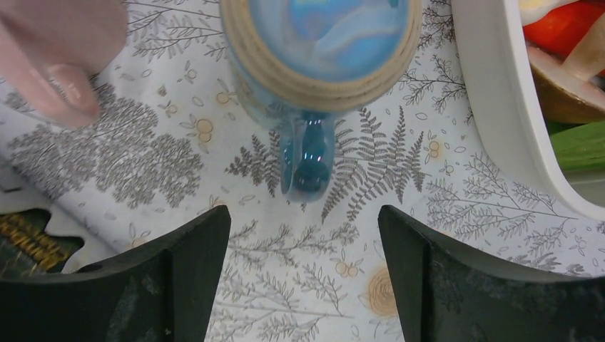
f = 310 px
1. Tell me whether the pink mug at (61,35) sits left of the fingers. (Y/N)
Y.
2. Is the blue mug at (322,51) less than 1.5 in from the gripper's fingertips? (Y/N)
N.
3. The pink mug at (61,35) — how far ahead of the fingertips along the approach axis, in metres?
0.075 m.
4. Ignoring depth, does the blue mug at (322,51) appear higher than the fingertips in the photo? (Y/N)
Y.
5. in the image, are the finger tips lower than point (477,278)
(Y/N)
N.
